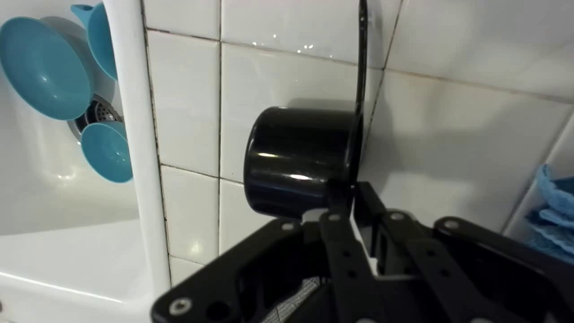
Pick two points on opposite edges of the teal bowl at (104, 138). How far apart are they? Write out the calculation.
Real size ≈ 9.6 cm
Edges: (100, 122), (110, 180)
Size in pixels = √((110 - 100)² + (180 - 122)²) = 59 px
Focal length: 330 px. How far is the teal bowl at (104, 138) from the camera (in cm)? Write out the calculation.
Distance = focal length × real size / size in pixels = 330 × 9.6 / 59 = 53.7 cm
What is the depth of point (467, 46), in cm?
18.9
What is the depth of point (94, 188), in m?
0.590
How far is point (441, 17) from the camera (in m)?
0.185
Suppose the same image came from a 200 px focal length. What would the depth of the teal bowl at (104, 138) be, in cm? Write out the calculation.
Distance = focal length × real size / size in pixels = 200 × 9.6 / 59 = 32.5 cm
